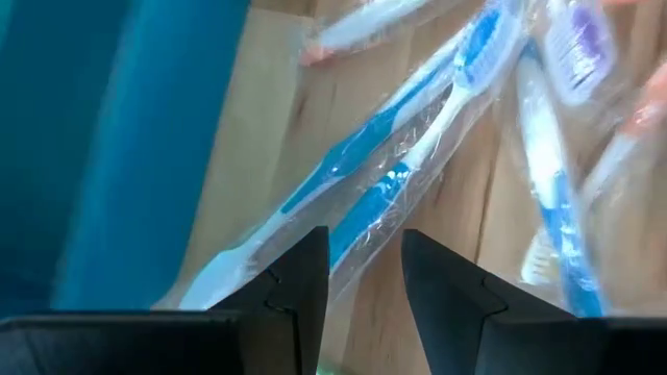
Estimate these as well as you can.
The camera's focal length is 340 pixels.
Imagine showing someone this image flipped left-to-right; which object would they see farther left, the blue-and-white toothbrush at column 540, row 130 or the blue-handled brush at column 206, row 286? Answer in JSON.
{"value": "the blue-and-white toothbrush"}
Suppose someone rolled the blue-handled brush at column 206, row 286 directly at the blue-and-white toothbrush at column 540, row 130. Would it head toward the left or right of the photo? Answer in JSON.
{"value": "right"}
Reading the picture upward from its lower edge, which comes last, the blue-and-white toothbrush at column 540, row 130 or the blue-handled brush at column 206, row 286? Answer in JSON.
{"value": "the blue-and-white toothbrush"}
